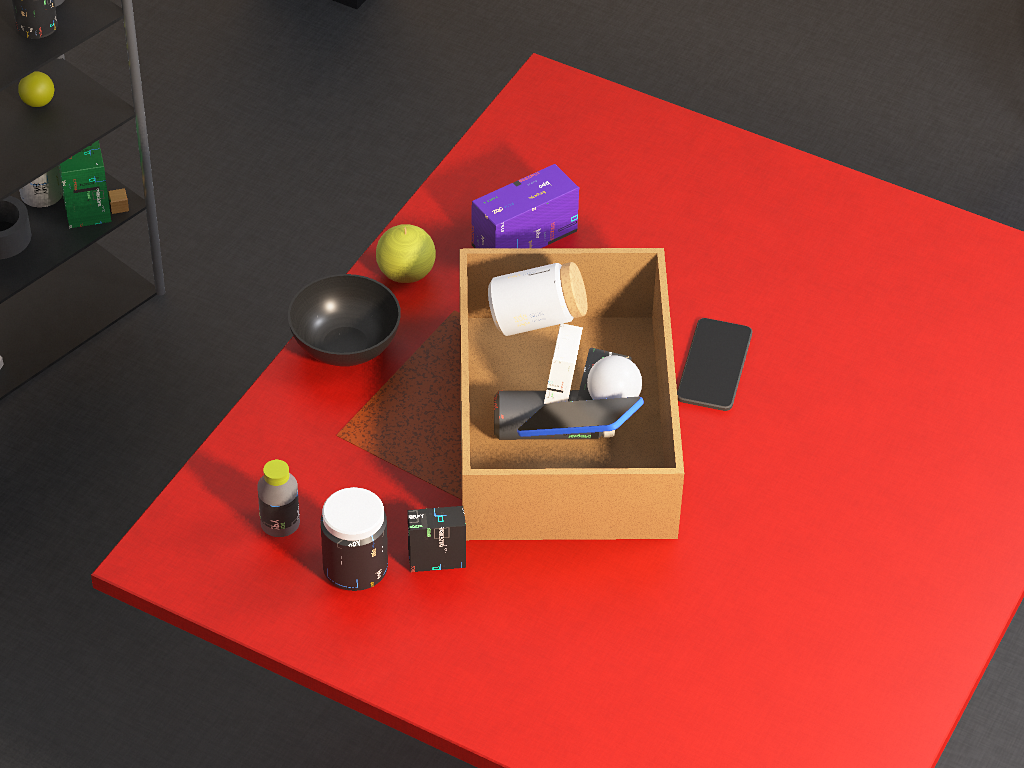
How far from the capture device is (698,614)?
3.047 m

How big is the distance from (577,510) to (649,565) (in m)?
0.110

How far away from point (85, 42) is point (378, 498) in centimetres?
213.0

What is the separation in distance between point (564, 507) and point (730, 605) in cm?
22.8

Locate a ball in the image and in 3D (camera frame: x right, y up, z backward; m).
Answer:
[614,378], at (0.124, 0.007, -3.126)

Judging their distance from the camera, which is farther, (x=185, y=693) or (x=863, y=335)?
(x=185, y=693)

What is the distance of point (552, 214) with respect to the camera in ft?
11.253

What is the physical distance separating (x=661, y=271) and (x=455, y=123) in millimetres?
1552

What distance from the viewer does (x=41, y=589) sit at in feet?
13.115

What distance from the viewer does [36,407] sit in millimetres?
4255

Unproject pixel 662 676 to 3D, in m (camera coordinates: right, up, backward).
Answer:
(0.174, -0.337, -2.984)

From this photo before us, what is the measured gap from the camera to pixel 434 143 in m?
4.713

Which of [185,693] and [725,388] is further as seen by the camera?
[185,693]

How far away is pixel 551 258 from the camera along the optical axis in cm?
329.0

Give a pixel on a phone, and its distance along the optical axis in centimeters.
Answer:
[714,364], 331.2 centimeters

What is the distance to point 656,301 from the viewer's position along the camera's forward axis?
130.10 inches

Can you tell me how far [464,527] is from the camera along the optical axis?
3032mm

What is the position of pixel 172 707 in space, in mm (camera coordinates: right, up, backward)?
(-505, -481, -3850)

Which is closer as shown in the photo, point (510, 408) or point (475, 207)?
point (510, 408)
